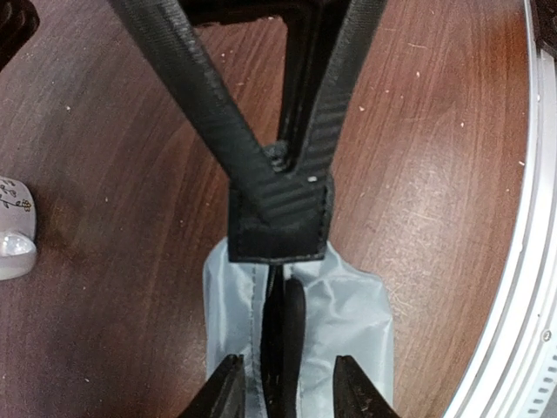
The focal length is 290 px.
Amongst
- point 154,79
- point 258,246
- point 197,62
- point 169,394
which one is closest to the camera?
point 197,62

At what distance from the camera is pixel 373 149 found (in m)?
0.201

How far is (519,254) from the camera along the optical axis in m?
0.189

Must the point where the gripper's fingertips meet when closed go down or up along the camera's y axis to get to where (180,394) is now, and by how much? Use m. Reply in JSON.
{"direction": "down", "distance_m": 0.082}

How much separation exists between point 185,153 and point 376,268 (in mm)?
160

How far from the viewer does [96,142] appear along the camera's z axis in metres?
0.210

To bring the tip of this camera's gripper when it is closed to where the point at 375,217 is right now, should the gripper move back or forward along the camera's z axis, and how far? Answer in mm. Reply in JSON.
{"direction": "forward", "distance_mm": 103}

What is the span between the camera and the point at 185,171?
0.669 feet

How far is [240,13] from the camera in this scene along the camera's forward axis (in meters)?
0.065

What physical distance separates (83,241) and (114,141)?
87 millimetres

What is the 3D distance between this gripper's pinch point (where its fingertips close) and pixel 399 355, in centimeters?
13.1

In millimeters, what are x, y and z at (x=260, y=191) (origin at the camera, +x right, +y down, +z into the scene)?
(-6, -6, 69)

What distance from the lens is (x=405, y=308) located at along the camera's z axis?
0.189m

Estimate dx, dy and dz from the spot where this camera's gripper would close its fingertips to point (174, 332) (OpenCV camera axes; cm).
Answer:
(-8.3, 3.1, 10.0)

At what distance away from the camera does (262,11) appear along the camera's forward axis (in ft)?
0.220

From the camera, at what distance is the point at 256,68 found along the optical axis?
0.691 feet

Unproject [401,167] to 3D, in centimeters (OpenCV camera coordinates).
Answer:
(8.3, -3.6, 19.9)

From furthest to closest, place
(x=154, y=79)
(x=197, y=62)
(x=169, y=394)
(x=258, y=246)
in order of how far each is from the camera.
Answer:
(x=154, y=79)
(x=169, y=394)
(x=258, y=246)
(x=197, y=62)

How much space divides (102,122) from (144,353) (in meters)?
0.195

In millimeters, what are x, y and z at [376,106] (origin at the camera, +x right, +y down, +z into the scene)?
(68, -84, 204)

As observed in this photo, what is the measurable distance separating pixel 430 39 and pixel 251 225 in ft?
0.823

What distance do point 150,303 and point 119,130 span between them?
142 millimetres

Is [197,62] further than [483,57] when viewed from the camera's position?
No

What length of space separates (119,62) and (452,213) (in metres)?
0.314

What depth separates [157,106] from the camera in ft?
0.691

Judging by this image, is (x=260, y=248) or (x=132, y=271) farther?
(x=132, y=271)
